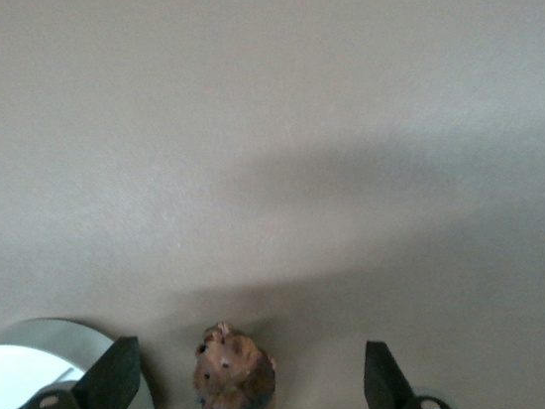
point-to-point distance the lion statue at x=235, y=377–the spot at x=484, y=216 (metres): 0.16
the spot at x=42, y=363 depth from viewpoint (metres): 0.18
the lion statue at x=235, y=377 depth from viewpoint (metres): 0.15
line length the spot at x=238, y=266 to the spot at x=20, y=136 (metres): 0.14
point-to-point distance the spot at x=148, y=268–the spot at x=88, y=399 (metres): 0.10
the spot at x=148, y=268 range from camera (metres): 0.21
